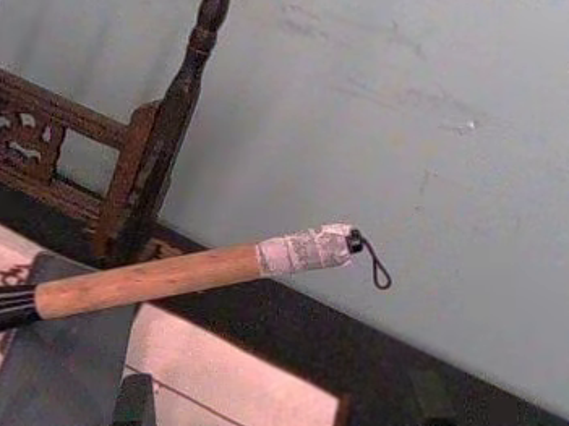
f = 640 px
The brush located at (143, 279) sits 220 mm from the camera.
The picture puts point (483, 353) at a depth of 444 mm.
In camera coordinates, point (231, 65) has a depth of 406 mm.
Looking through the camera, point (474, 36) is about 367 mm away.
Point (268, 311) appears at a camera distance of 415 mm.
From the viewpoint of this photo, point (320, 316) is 433 mm away.
